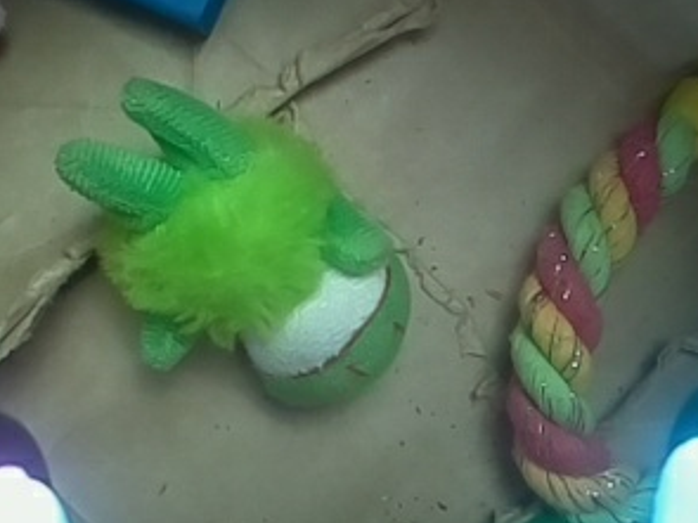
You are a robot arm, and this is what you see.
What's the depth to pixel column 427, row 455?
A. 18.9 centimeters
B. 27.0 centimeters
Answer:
A.
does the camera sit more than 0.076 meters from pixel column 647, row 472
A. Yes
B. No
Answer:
A.
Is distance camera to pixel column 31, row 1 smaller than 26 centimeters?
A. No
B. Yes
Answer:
B.
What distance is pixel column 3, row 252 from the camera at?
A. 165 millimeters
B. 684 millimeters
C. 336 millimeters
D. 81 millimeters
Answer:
A.
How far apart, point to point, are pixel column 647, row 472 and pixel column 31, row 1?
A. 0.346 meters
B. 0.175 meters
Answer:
B.
